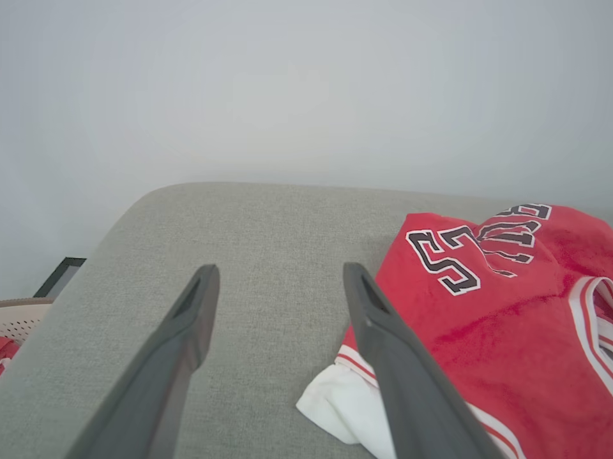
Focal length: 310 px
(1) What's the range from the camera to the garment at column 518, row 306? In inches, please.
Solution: 9.0
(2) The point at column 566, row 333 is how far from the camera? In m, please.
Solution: 0.213
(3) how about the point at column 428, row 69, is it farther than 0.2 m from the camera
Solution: yes
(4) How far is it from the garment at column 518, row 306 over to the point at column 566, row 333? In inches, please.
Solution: 1.2
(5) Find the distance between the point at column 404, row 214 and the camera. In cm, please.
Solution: 40.3
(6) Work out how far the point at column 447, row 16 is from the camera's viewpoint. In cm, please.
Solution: 42.4
